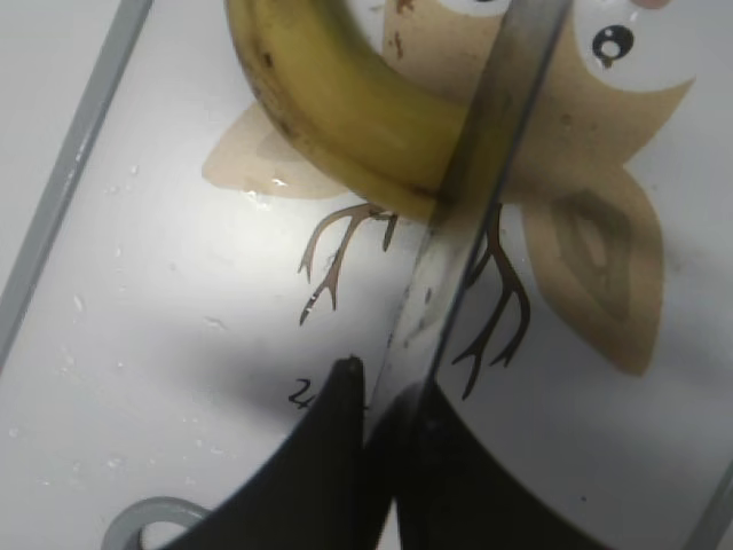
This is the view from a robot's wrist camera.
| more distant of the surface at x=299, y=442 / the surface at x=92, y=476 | surface at x=92, y=476 |
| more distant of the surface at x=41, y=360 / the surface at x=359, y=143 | surface at x=41, y=360 |
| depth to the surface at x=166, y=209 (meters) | 0.165 |
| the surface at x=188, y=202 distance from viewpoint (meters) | 0.164 |
